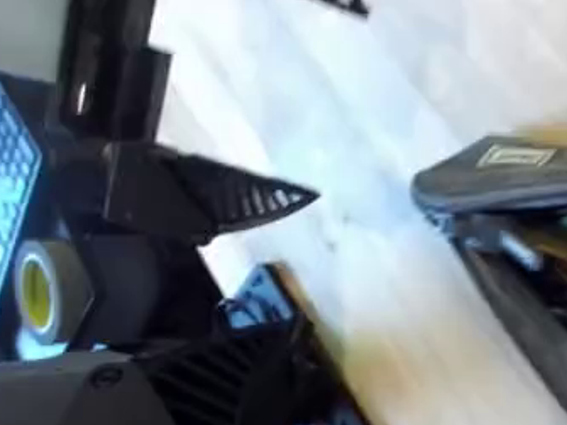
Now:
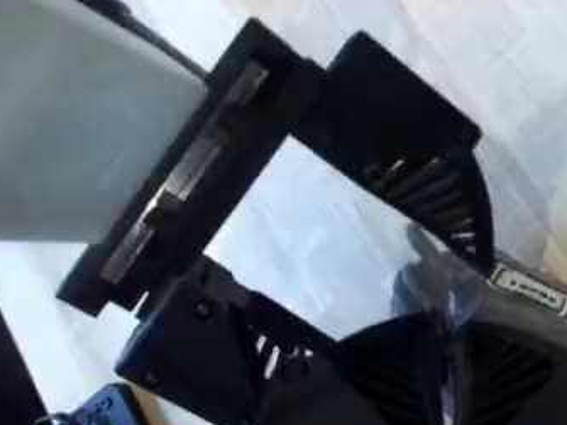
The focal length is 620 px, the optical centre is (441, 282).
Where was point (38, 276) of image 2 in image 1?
hidden
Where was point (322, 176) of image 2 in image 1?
[381, 58]
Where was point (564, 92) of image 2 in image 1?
out of view
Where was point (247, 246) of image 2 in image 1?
[335, 133]
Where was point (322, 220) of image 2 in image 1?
[386, 97]
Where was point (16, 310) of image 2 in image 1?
hidden
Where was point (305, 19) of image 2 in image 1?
out of view
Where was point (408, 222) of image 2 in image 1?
hidden
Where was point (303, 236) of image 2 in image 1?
[374, 114]
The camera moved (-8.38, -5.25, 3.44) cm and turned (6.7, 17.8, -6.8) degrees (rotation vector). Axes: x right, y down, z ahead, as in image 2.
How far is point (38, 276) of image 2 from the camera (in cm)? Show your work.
Match in image 1: hidden, so can't triangulate
Depth by eye ≈ 44.0 cm
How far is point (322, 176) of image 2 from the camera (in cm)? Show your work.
Match in image 1: (381, 58)
Lens distortion: small
Without the rotation = (381, 58) rotated by (-6.7, -17.8, 6.8) degrees = (205, 107)
Disparity in x = 205 − 322 = -117 px
Pixels from centre = 205 − 441 = -236 px
Depth = (focal length × move right − pixels from centre × move ahead) ÷ disparity = (620 × (-8.38) − (-236) × 3.44) ÷ (-117) = (-5195.6 − (-811.84)) ÷ (-117) = -4383.76 ÷ (-117) = 37.5 cm
